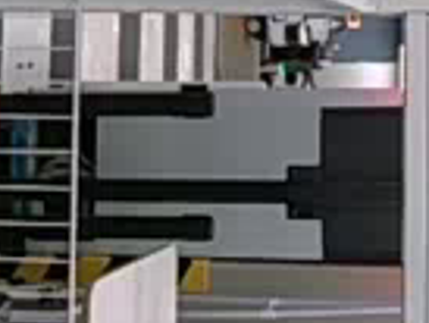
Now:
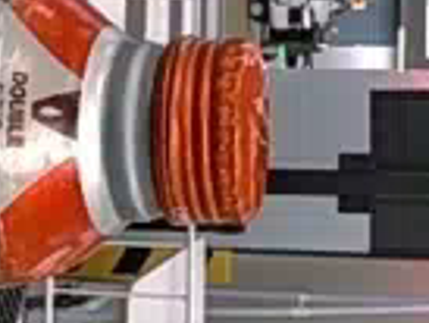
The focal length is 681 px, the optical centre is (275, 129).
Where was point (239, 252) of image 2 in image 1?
[215, 261]
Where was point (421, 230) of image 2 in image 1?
[364, 234]
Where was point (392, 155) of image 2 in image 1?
[341, 167]
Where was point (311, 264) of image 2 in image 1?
[284, 271]
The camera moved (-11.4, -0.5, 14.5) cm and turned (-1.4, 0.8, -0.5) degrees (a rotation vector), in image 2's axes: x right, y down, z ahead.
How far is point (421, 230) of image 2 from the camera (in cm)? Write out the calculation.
Same point in image 1: (364, 234)
Lens distortion: small
With the camera's turn undone = (364, 234) rotated by (1.4, -0.8, 0.5) degrees = (353, 218)
Parallax in x = 353 - 421 = -68 px
Pixels from centre = 353 - 275 = 78 px
Depth = (focal length * move right - pixels from centre * move ahead) / parallax = (681 * (-11.4) - 78 * 14.5) / (-68) = (-7763.4 - 1131) / (-68) = -8894.4 / (-68) = 130.8 cm
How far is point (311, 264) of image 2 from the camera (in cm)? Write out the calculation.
Same point in image 1: (284, 271)
Lens distortion: small
With the camera's turn undone = (284, 271) rotated by (1.4, -0.8, 0.5) degrees = (273, 254)
Parallax in x = 273 - 311 = -38 px
Pixels from centre = 273 - 275 = -2 px
Depth = (focal length * move right - pixels from centre * move ahead) / parallax = (681 * (-11.4) - (-2) * 14.5) / (-38) = (-7763.4 - (-29)) / (-38) = -7734.4 / (-38) = 203.5 cm
